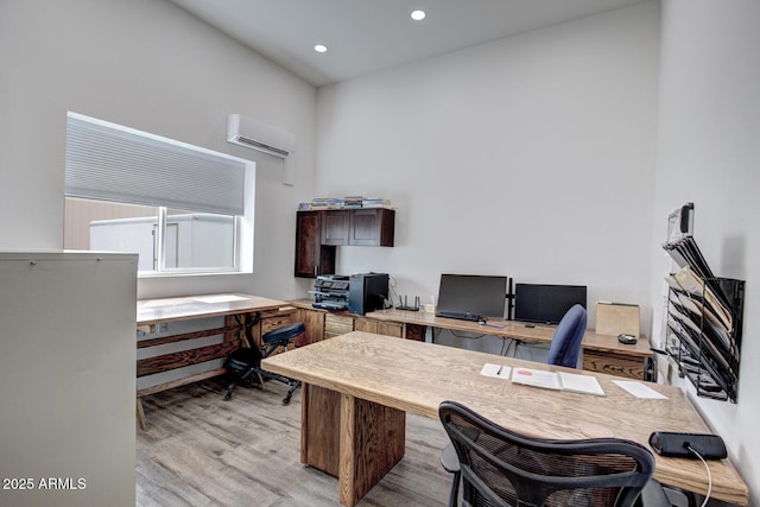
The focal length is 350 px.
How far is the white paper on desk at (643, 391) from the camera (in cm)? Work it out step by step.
Edge pixels: (612, 381), (668, 398)
Real span parallel to the image plane ~ 27.8 cm
Apparent span = sqrt((668 - 612)**2 + (398 - 381)**2) = 59 px
Distance = focal length * real span / apparent span = 350 * 27.8 / 59 = 164.9 cm
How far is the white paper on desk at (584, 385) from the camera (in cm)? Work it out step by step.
Edge pixels: (558, 372), (605, 395)
Real span parallel to the image plane ~ 25.5 cm
Apparent span = sqrt((605 - 558)**2 + (395 - 372)**2) = 52 px
Distance = focal length * real span / apparent span = 350 * 25.5 / 52 = 171.6 cm
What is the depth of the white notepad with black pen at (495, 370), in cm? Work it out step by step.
Edge pixels: (481, 369), (510, 373)
Real span parallel to the image plane ~ 16.2 cm
Apparent span = sqrt((510 - 481)**2 + (373 - 369)**2) = 29 px
Distance = focal length * real span / apparent span = 350 * 16.2 / 29 = 195.5 cm
